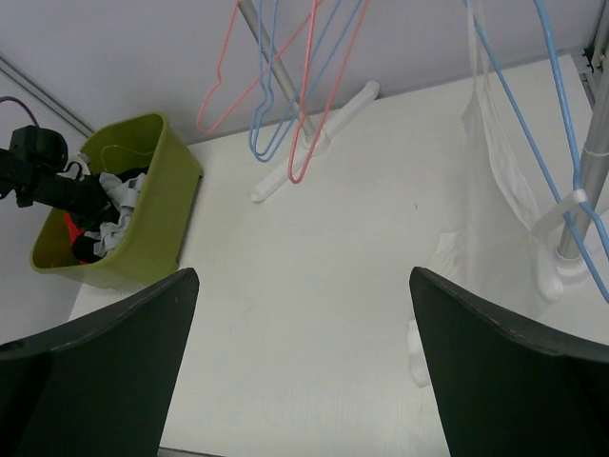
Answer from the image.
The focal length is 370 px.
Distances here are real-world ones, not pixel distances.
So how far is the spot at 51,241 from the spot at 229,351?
about 477 millimeters
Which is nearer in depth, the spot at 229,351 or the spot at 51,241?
the spot at 229,351
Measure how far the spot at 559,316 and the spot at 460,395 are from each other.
about 499 millimeters
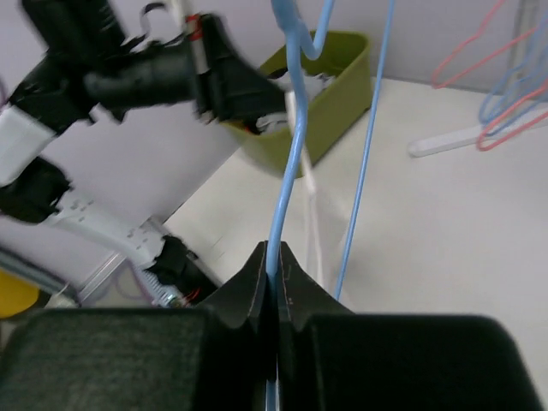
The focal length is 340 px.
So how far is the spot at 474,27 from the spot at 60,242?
about 1086 millimeters
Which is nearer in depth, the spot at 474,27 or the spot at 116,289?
the spot at 474,27
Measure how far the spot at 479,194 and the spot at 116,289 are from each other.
about 863 millimeters
